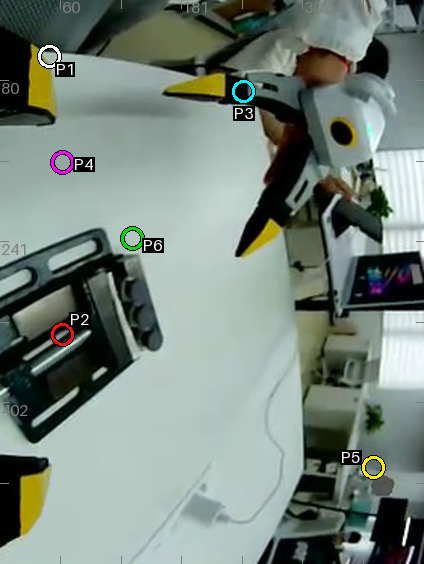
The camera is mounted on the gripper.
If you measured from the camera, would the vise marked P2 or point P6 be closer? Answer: the vise marked P2
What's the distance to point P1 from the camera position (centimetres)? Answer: 21.5 cm
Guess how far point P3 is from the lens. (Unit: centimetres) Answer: 22.8 cm
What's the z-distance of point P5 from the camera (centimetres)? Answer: 475.4 cm
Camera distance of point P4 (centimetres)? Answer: 24.5 cm
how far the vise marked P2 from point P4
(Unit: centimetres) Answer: 14.7 cm
